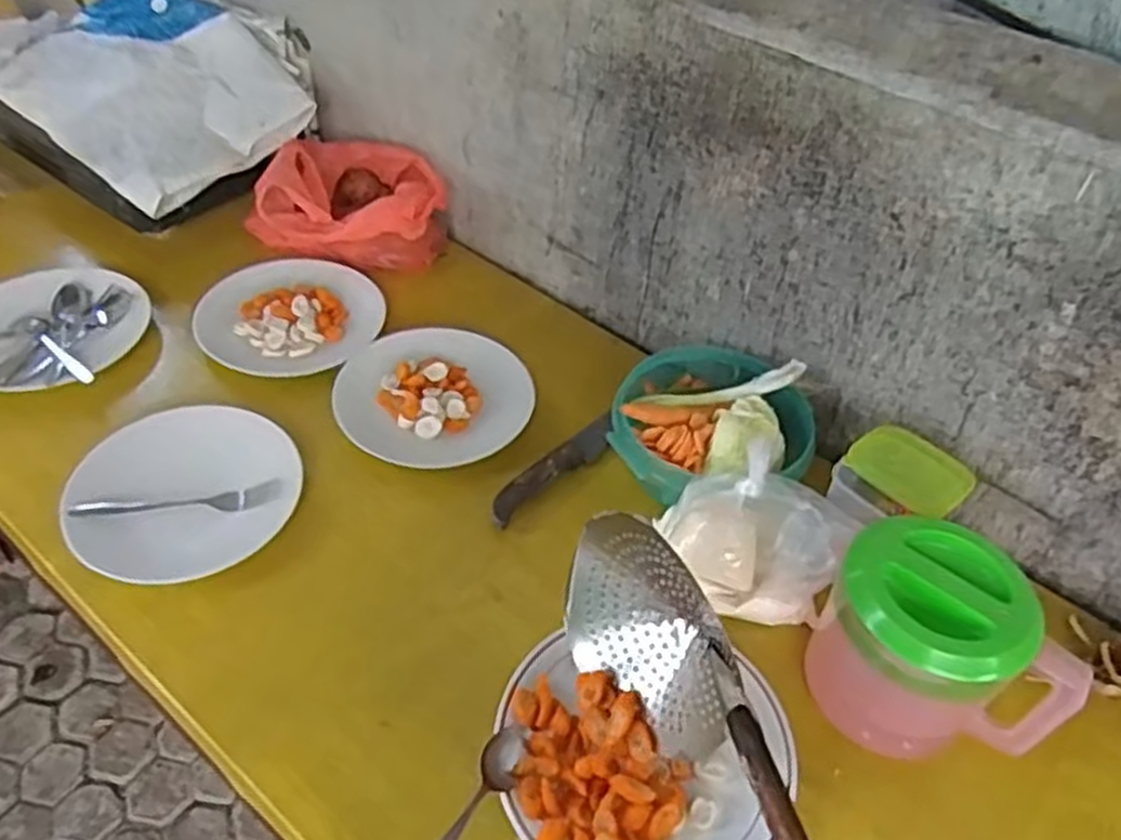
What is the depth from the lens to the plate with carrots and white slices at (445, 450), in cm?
91.5
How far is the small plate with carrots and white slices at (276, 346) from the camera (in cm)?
99.8
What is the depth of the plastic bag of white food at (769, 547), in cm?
75.0
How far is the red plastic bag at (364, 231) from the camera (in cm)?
110.7
